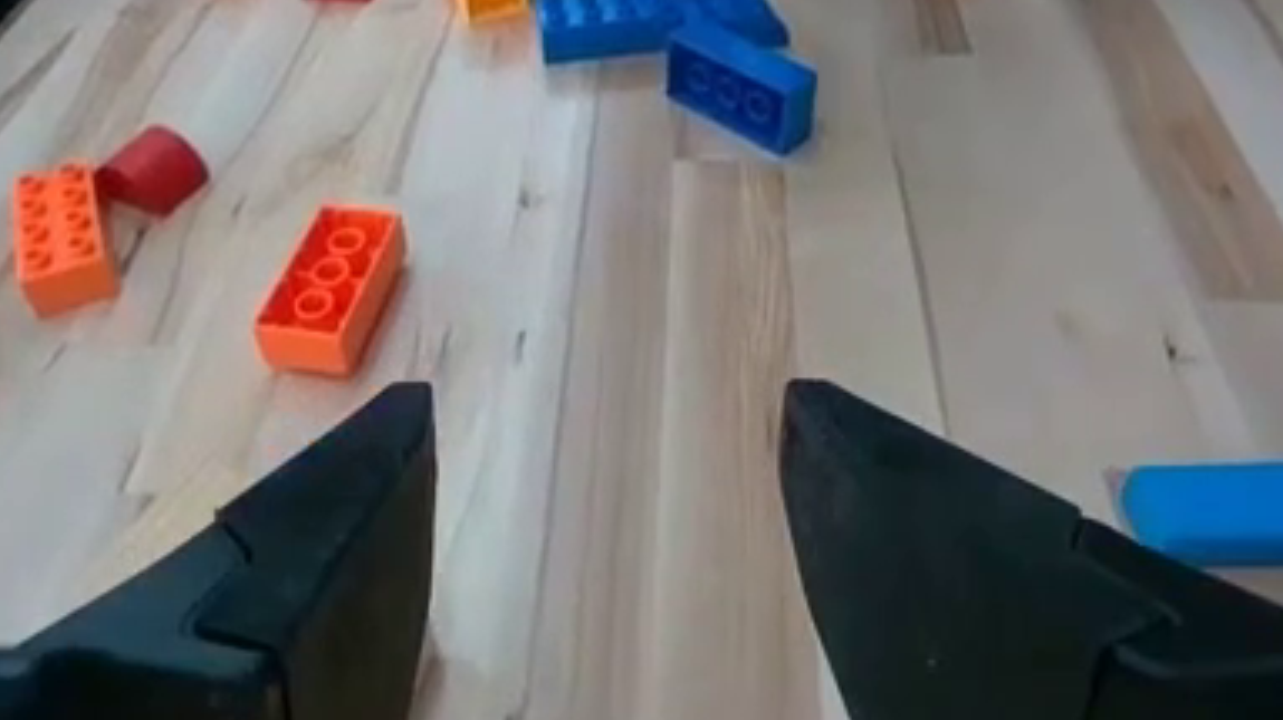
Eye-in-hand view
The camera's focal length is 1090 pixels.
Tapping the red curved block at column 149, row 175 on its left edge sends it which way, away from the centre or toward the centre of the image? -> Toward the centre.
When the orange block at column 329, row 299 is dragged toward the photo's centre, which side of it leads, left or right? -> Right.
